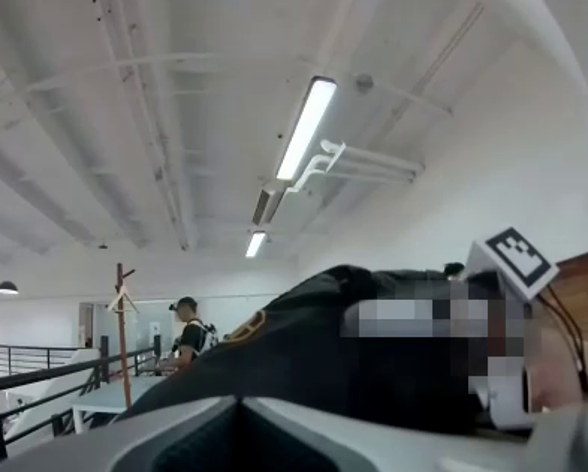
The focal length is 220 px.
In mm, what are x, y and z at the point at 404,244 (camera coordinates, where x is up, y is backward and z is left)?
(-78, -2934, -1423)

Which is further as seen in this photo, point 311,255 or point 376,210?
point 311,255

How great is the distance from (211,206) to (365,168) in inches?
104.21

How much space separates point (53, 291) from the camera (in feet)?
11.581

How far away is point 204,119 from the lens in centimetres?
231.3

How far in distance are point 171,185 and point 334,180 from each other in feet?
7.805

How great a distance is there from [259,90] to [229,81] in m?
0.300

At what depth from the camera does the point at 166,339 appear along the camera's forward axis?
178.98 inches

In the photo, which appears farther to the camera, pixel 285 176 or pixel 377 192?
pixel 377 192

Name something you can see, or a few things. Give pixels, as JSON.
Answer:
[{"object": "garment", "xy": [347, 337]}]

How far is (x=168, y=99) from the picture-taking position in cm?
192.2

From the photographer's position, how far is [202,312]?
15.699 feet

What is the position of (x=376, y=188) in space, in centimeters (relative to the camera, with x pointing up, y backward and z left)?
(71.7, -345.3, -121.4)

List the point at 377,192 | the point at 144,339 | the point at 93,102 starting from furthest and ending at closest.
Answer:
the point at 144,339, the point at 377,192, the point at 93,102

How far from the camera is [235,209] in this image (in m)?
4.124

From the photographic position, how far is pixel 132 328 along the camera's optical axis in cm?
430.5

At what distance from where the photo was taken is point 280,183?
2.674 m

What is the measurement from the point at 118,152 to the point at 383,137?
3.201 meters
